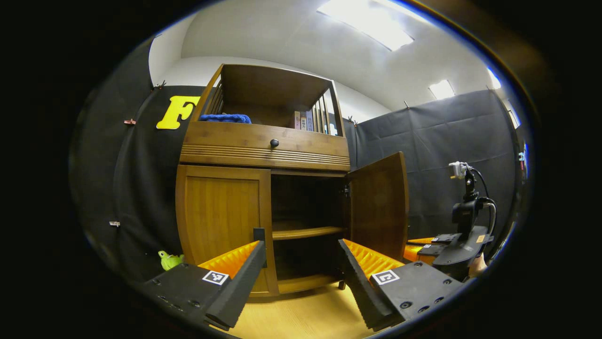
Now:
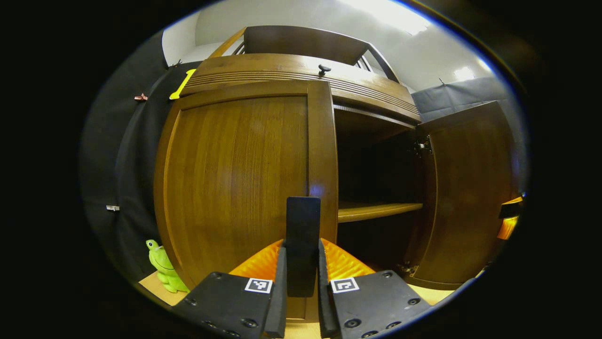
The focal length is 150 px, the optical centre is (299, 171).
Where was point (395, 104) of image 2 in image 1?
[328, 161]
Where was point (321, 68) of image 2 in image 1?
[272, 144]
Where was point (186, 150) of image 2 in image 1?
[196, 202]
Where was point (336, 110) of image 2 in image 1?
[280, 174]
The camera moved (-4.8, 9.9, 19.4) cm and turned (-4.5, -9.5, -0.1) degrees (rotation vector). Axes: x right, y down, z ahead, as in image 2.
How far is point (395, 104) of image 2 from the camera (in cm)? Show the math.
Same point in image 1: (328, 161)
Lens distortion: too large to triangulate
Depth ≈ 25.6 cm
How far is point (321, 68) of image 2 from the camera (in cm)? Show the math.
Same point in image 1: (272, 144)
Lens distortion: too large to triangulate
Depth ≈ 22.1 cm
